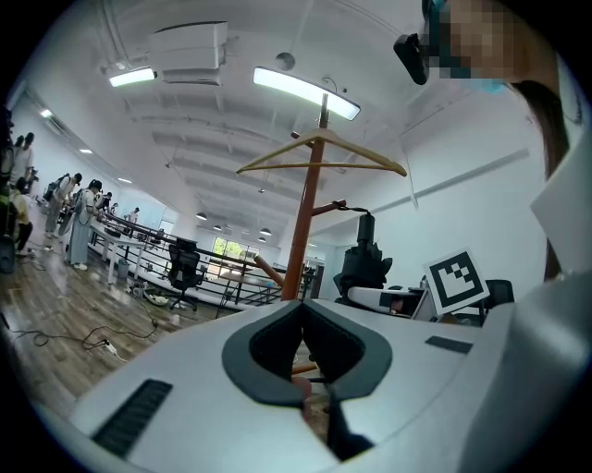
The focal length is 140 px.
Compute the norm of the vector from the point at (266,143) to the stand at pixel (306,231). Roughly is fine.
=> Around 2854 millimetres
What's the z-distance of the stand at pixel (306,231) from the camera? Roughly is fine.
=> Around 311 millimetres
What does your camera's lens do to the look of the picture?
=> It gives a wide fisheye view, with curved lines and dark, rounded corners.
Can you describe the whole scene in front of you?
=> I'm looking across a large white room with a wood-look floor, where a wooden stand with a hanger on it rises just beyond my gripper. Several people are standing on the left near tables and a railing, and someone with a blurred-out face is close by at the upper right. There is also a black office chair, some cables on the floor and a black-and-white square marker on the right.
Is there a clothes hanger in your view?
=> Yes, a wooden hanger is on the upright post ahead of me.
